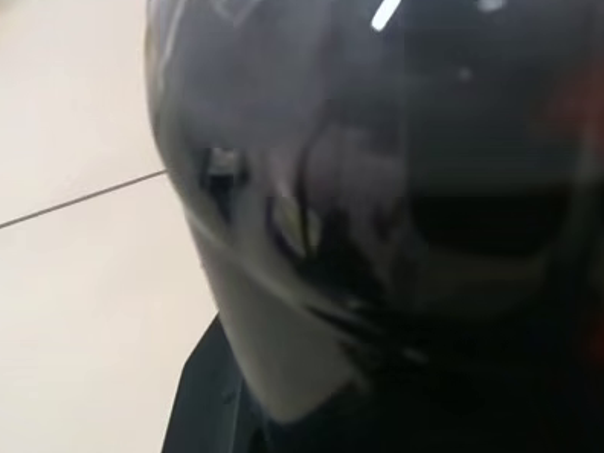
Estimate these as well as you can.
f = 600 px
Depth to point (218, 395), please. Answer: 7.0 centimeters
Depth reading at point (240, 423)? Answer: 6.7 centimeters
What's the distance to point (252, 424) from the camera position? Answer: 6.7 centimeters
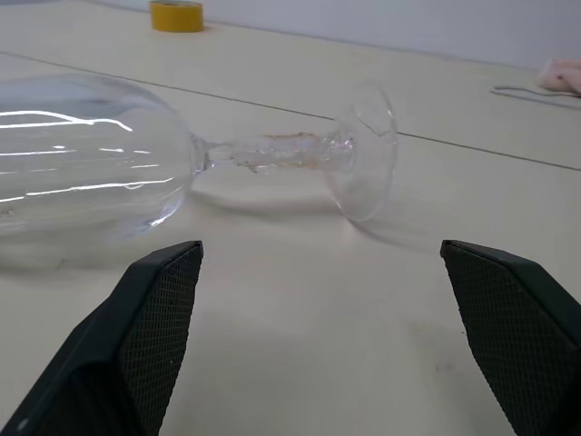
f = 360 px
Depth to point (177, 32), please. Answer: 53.9 centimeters
Depth reading at point (493, 385)? Answer: 7.6 centimeters
What's the distance to point (314, 156) from the camera position? Answer: 18.9 centimeters
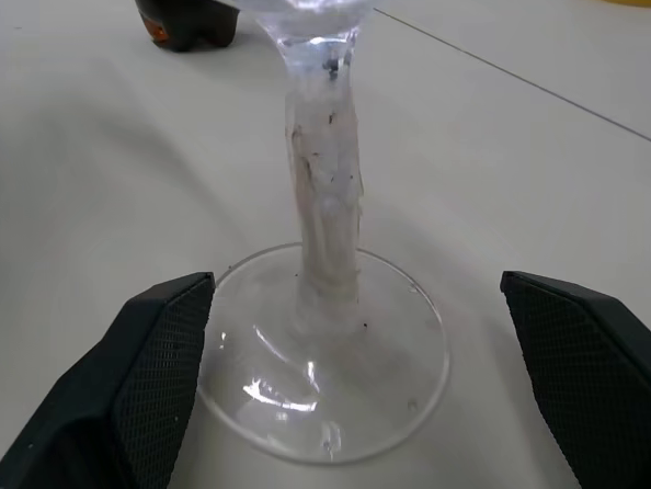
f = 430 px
Depth to point (296, 175), please. Answer: 7.1 centimeters
Depth reading at point (534, 473)? Answer: 9.2 centimeters
What's the distance to point (579, 113) from the camera position? Answer: 22.7 centimeters
